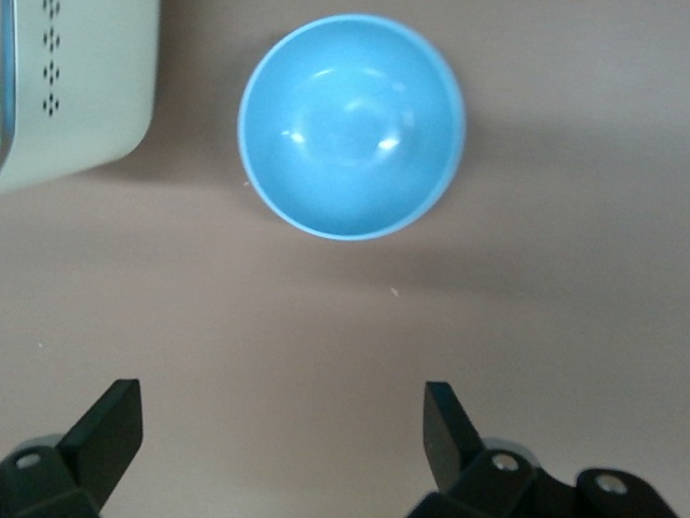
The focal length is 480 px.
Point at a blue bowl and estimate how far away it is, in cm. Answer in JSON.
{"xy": [351, 130], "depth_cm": 32.8}
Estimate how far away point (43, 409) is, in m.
0.41
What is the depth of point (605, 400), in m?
0.39
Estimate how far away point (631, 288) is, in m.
0.36
